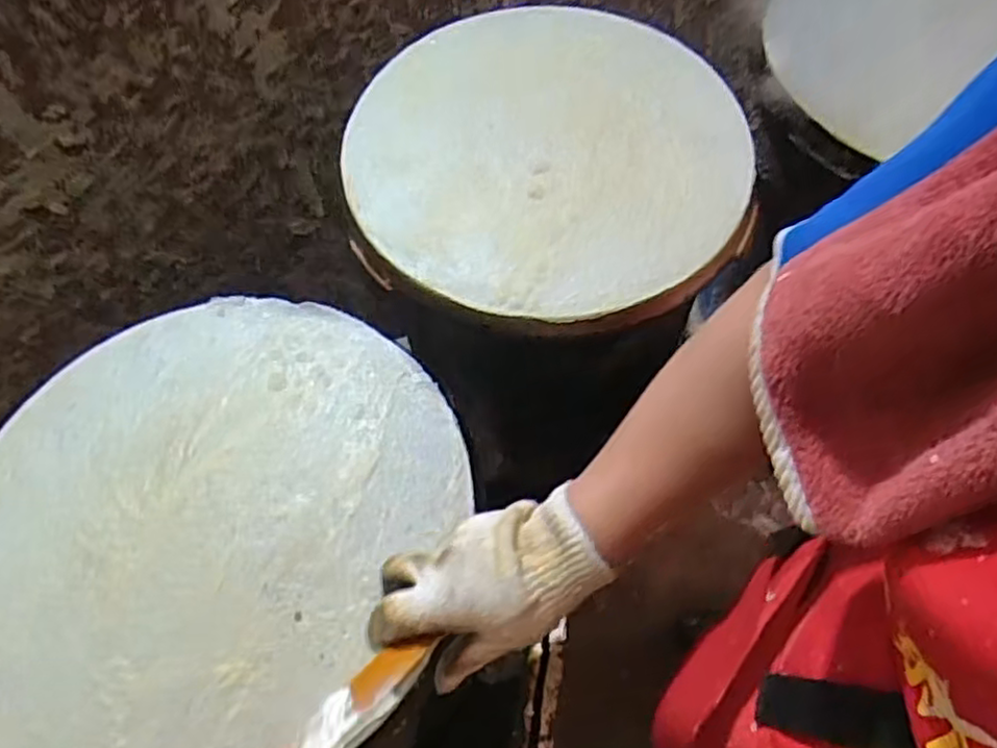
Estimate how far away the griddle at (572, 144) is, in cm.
70.0
